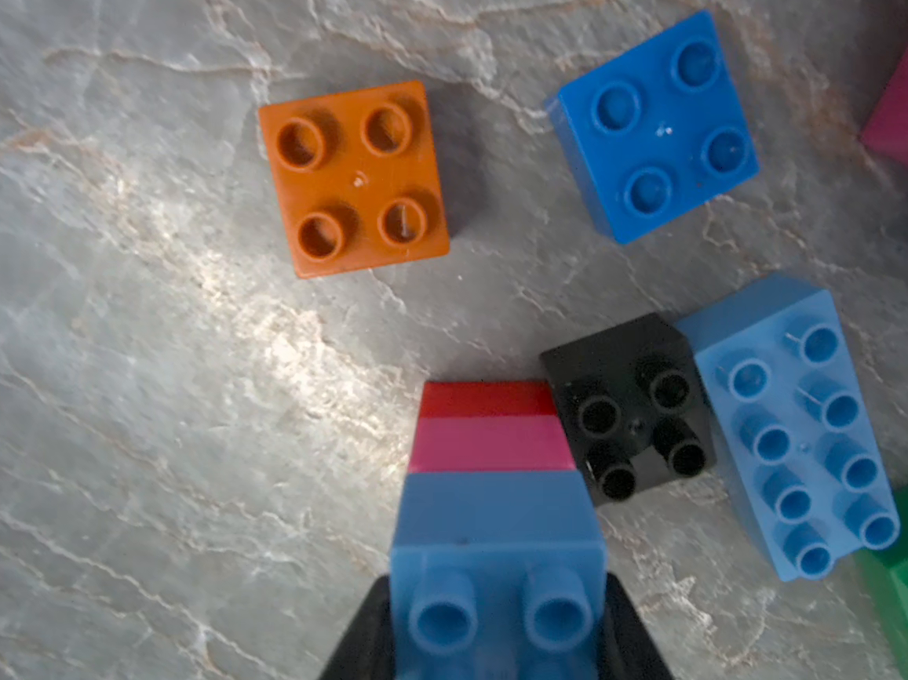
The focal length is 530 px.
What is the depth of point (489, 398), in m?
0.12
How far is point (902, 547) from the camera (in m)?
0.14
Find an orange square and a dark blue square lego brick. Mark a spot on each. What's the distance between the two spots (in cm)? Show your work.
Orange square: pixel (351, 149), depth ≈ 10.0 cm
Dark blue square lego brick: pixel (649, 119), depth ≈ 10.2 cm
Offset in the image plane ≈ 5.8 cm
Depth offset = 10.2 - 10.0 = 0.2 cm
Distance = sqrt(offset in the image plane^2 + depth offset^2) = sqrt(5.8^2 + 0.2^2) = 5.8 cm
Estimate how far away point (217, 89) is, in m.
0.12
